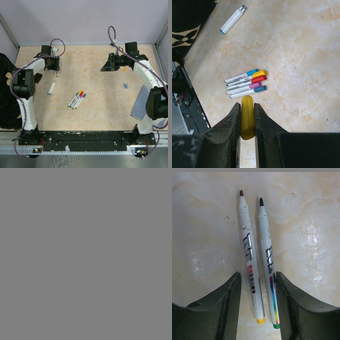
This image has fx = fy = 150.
distance camera to the yellow cap near (248, 122) = 11.8 cm
depth at pixel (329, 9) = 29.5 cm
estimated depth of pixel (199, 117) = 53.6 cm
